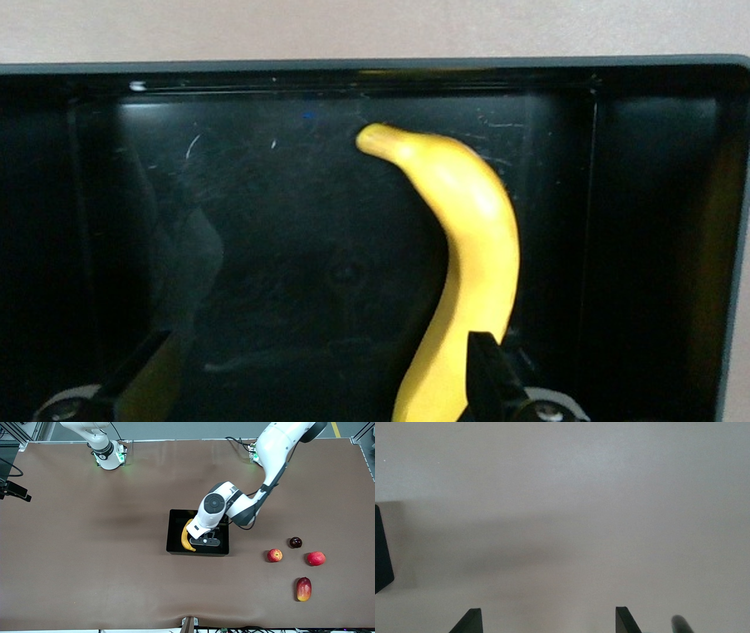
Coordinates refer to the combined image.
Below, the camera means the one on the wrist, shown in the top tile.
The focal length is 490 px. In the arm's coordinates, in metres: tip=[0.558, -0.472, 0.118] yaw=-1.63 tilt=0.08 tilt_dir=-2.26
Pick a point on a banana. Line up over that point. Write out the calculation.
Banana: at (467, 269)
Where the gripper would land: (321, 251)
Error right in the picture ~ 0.076 m
Error up in the picture ~ -0.002 m
Picture right, in the arm's axes = (cos(yaw), sin(yaw)) = (cos(-1.63), sin(-1.63)) = (-0.059, -0.998)
Picture up, in the arm's axes = (-sin(yaw), cos(yaw)) = (0.998, -0.059)
Move = error right * picture right + error up * picture up = 0.076 * (-0.059, -0.998) + (-0.002) * (0.998, -0.059) = (-0.006, -0.076) m
Target = tip + move = (0.558, -0.472) + (-0.006, -0.076) = (0.552, -0.548) m
Length of the move = sqrt((-0.006)**2 + (-0.076)**2) = 0.076 m
Already lined up (within 0.02 m)? 0.076 >= 0.02, so no
